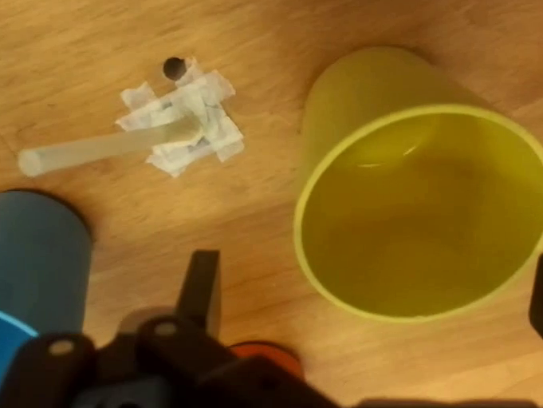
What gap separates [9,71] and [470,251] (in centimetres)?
18.6

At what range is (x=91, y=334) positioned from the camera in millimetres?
308

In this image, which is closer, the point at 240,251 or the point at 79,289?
the point at 79,289

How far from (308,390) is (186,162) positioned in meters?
0.174

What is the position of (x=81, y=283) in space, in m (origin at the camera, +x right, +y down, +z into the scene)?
(-0.078, 0.033, 0.240)

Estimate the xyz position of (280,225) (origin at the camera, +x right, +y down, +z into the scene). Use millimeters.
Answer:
(4, 10, 274)

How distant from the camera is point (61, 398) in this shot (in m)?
0.094

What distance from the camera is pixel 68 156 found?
0.164 m

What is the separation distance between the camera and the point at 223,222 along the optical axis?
0.272 metres

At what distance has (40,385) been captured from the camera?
0.097m

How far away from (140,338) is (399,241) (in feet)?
0.433

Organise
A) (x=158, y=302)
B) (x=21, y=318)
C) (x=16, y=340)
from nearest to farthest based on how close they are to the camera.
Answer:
(x=21, y=318) → (x=16, y=340) → (x=158, y=302)

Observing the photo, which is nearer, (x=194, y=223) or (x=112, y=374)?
(x=112, y=374)

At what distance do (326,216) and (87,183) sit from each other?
0.363 feet

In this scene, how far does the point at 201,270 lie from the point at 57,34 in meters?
0.130

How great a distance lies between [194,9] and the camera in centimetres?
21.8

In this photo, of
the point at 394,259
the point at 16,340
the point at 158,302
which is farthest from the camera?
the point at 158,302

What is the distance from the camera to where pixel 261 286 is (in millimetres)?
294

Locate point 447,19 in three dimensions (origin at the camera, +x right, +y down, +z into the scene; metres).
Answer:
(0.067, -0.070, 0.224)

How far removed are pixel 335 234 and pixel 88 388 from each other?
0.126 metres

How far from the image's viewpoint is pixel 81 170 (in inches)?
9.99

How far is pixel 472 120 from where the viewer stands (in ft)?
0.669
